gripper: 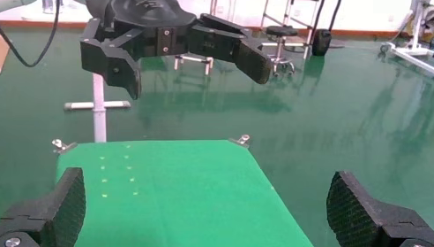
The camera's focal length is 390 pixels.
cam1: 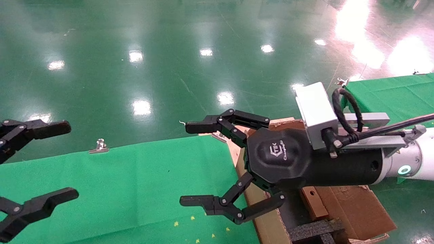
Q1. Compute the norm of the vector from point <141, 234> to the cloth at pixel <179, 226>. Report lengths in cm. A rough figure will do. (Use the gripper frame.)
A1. 11

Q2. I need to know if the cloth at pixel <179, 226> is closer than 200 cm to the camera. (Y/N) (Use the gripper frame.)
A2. Y

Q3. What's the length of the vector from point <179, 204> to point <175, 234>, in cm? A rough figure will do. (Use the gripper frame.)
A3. 13

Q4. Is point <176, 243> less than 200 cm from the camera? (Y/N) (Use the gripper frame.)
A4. Y

